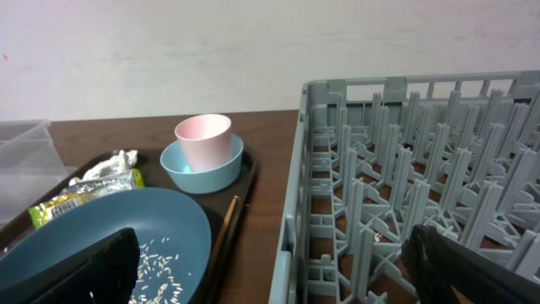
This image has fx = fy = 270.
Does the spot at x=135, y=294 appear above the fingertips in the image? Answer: No.
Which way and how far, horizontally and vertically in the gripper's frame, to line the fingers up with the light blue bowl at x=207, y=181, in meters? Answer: The alignment correction needed for the light blue bowl at x=207, y=181 in the gripper's frame is 0.081 m left and 0.116 m down.
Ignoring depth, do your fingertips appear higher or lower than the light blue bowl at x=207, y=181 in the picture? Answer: In the picture, the fingertips appear lower than the light blue bowl at x=207, y=181.
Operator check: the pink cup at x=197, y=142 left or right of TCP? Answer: To reach the pink cup at x=197, y=142, the hand has to go left.
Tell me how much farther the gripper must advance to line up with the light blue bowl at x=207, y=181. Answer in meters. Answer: Along the gripper's pointing direction, the light blue bowl at x=207, y=181 lies ahead of the fingertips by 0.239 m.
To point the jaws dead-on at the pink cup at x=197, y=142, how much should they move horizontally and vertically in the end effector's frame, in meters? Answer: The alignment correction needed for the pink cup at x=197, y=142 in gripper coordinates is 0.088 m left and 0.060 m down.
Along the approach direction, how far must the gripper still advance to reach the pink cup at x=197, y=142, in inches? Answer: Ignoring sideways offset, the pink cup at x=197, y=142 is ahead of the fingertips along the tool axis by 9.5 in.
